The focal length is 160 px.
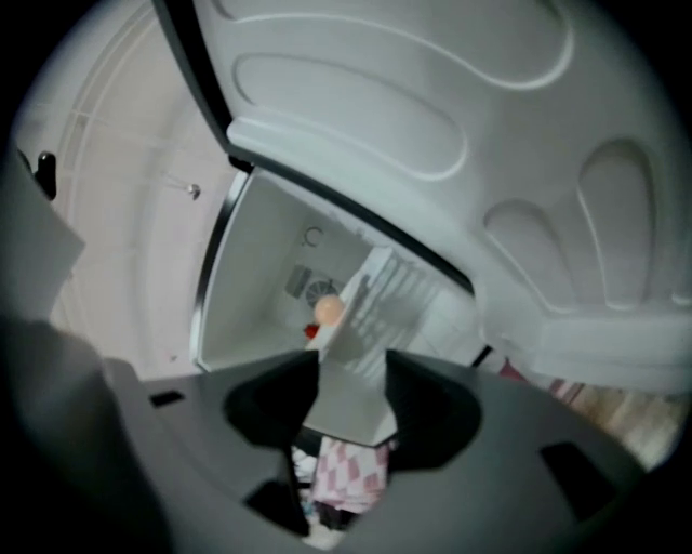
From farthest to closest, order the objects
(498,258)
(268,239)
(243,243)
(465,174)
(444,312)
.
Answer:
(444,312) > (268,239) > (243,243) > (498,258) > (465,174)

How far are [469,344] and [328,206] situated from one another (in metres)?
0.303

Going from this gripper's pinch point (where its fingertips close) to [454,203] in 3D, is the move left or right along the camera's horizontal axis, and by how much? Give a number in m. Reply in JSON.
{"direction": "right", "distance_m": 0.068}

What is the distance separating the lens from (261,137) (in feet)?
0.285

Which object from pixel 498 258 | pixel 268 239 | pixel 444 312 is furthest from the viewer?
pixel 444 312

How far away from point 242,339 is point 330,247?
0.311 m

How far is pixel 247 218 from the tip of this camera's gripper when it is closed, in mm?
203

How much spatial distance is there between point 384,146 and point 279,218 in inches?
9.49

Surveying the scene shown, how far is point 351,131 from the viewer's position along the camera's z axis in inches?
2.82

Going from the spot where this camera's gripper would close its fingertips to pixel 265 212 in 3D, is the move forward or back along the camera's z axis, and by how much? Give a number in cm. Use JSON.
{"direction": "forward", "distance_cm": 11.5}

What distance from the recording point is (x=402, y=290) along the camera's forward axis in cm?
39.9

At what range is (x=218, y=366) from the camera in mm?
246

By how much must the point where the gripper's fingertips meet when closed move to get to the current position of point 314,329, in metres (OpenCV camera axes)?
(-0.073, 0.074, 0.246)

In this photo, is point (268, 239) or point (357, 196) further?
point (268, 239)

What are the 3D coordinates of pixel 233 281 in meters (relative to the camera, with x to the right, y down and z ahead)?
(-0.191, 0.014, 0.234)

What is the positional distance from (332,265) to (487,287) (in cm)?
32.5

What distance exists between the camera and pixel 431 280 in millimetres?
388

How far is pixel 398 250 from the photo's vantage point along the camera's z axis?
0.616ft

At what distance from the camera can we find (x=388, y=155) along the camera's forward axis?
76 millimetres

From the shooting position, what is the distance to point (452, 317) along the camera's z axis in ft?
0.947

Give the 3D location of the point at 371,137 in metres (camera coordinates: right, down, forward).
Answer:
(0.012, -0.071, 0.071)

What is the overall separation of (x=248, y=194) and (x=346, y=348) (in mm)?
431

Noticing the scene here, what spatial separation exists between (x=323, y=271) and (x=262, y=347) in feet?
0.809

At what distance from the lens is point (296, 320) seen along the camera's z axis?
423 millimetres

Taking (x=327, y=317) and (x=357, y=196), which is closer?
(x=357, y=196)

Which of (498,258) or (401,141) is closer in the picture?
(401,141)

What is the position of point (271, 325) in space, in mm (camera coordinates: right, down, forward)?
(-220, 148, 426)
